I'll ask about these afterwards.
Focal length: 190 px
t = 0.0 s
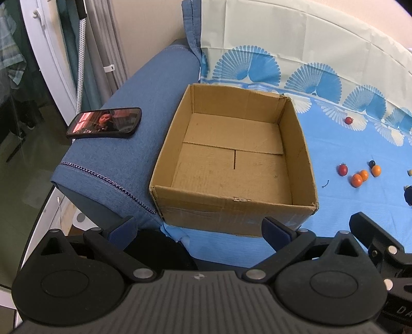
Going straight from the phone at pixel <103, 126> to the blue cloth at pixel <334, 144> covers 66.8 cm.
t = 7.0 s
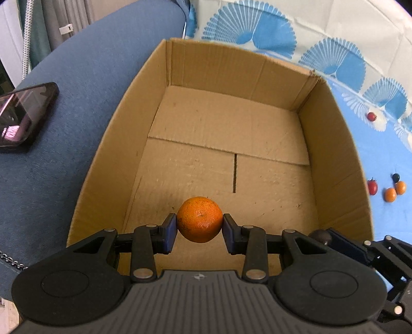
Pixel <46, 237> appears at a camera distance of 11.4 cm.
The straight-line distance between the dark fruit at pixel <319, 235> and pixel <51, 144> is 25.2 cm.
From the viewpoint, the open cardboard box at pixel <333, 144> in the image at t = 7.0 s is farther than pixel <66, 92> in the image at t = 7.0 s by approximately 8.2 cm.
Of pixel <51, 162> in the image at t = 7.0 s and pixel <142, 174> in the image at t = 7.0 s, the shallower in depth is pixel <51, 162> in the image at t = 7.0 s.
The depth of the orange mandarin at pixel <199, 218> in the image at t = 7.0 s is 12.9 cm.
